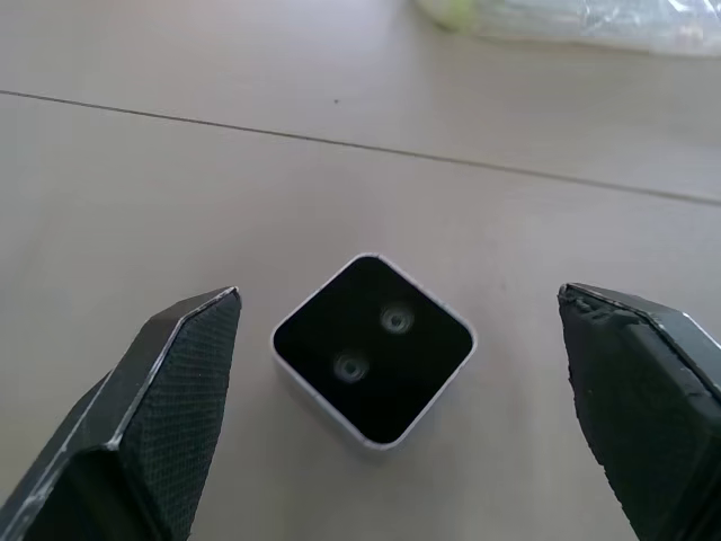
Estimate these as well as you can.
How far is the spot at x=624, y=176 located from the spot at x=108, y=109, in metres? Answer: Best guess: 0.22 m.
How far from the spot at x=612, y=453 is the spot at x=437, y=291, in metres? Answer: approx 0.07 m
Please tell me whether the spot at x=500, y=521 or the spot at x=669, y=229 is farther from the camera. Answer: The spot at x=669, y=229 lies farther out.
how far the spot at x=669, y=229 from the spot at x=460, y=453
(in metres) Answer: My estimate is 0.13 m.
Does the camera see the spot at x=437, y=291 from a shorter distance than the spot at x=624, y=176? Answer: yes
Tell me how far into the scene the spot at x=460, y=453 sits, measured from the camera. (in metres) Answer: Roughly 0.10 m.
